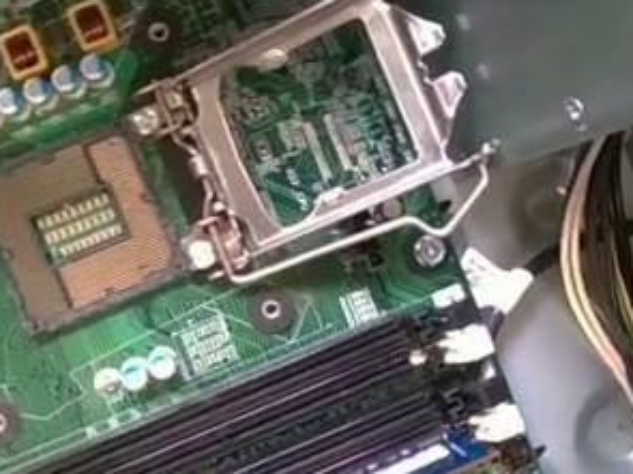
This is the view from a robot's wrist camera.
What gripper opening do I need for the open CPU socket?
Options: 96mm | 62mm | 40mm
40mm
